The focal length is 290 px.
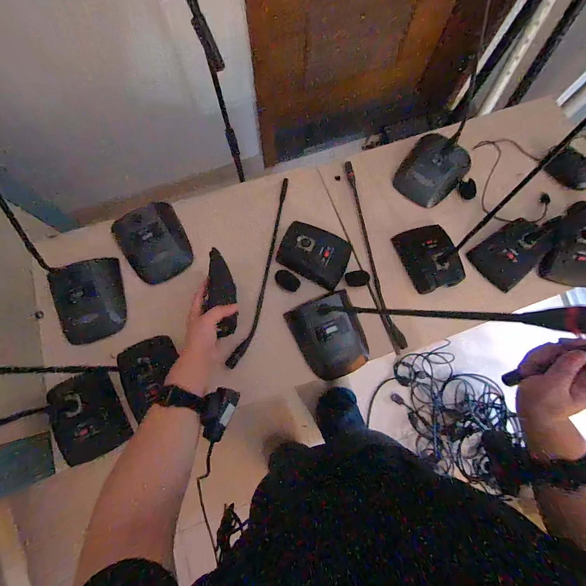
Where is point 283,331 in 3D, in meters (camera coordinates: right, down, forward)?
(-0.017, 0.073, 0.547)

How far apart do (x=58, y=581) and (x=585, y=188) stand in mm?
1012

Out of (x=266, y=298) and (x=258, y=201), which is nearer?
(x=266, y=298)

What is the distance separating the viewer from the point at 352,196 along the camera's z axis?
2.071 ft

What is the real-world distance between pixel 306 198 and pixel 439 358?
93.1 cm

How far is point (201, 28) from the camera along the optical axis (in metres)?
0.471

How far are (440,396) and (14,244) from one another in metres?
1.348

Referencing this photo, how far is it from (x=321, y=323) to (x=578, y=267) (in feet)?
1.762

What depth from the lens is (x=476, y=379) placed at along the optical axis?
113.1cm

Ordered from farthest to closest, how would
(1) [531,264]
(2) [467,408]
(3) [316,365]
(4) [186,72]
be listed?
(2) [467,408] > (4) [186,72] > (1) [531,264] > (3) [316,365]

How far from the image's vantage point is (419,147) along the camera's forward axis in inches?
24.03

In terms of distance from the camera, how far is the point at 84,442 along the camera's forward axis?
34.0 cm

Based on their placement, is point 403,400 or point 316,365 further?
point 403,400

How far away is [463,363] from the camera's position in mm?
1151

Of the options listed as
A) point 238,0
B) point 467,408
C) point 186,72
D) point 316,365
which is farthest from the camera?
point 467,408

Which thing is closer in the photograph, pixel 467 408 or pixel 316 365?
pixel 316 365

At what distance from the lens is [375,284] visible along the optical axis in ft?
1.885

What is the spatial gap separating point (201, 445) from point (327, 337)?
26.1 centimetres

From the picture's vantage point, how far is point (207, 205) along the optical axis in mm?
607

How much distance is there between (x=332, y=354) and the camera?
1.708ft

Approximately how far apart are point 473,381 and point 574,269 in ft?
2.262

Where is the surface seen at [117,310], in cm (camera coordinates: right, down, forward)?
(-32.8, 3.2, 54.2)

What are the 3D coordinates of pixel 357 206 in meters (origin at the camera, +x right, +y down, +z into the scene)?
(0.139, -0.187, 0.624)
